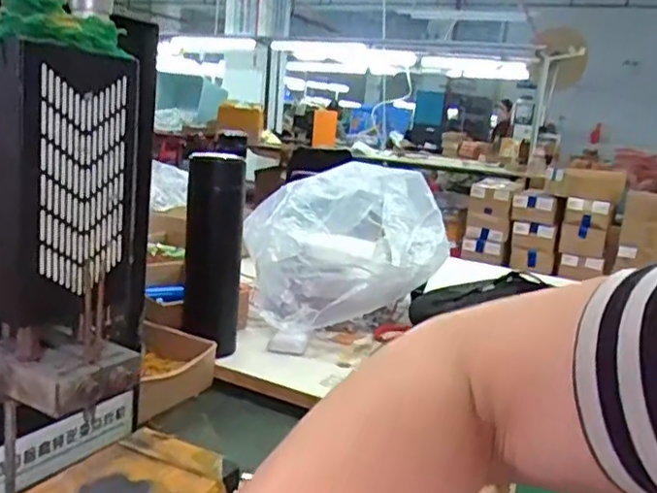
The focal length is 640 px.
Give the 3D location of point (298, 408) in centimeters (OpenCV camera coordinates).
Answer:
(-3.2, 17.2, 68.0)

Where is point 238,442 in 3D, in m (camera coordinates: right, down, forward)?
(-0.089, 0.192, 0.628)

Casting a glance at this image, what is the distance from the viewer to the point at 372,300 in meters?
0.81

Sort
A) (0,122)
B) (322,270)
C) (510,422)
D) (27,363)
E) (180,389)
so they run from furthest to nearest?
(322,270), (180,389), (27,363), (0,122), (510,422)

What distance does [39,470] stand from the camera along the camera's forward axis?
1.526 ft

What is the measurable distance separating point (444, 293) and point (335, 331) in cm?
16.4

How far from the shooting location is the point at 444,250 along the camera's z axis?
33.06 inches

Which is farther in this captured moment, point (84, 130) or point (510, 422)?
point (84, 130)

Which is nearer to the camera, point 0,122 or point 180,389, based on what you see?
point 0,122

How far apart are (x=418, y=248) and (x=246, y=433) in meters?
0.32

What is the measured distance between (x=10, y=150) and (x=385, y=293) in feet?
1.89

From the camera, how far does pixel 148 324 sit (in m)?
0.76

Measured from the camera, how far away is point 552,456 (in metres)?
0.24

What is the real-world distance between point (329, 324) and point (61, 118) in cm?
57.3

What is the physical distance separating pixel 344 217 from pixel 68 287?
0.58 meters

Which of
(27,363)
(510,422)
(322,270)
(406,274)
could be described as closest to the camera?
(510,422)

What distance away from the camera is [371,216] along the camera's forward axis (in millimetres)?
920

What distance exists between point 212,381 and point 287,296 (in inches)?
6.37

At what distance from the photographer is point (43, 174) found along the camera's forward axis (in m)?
0.29

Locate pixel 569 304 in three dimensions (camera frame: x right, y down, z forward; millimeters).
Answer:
(99, 24, 262)

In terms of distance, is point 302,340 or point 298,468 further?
point 302,340

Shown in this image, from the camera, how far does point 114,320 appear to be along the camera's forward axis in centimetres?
51.2

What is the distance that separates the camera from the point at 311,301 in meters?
0.86
